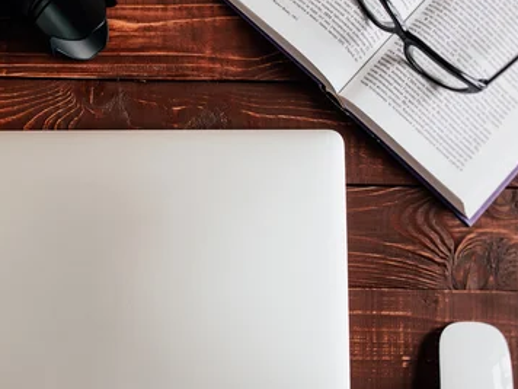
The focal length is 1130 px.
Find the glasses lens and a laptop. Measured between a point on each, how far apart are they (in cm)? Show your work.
Glasses lens: pixel (434, 70), depth ≈ 90.9 cm
Laptop: pixel (127, 284), depth ≈ 84.9 cm
Gap across the image ≈ 29.7 cm
Depth gap = 90.9 − 84.9 = 6.0 cm
Straight-line distance = √(gap across the image² + depth gap²) = √(29.7² + 6.0²) = 30.3 cm
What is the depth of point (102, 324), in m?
0.849
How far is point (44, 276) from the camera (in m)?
0.851
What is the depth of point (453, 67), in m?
0.892
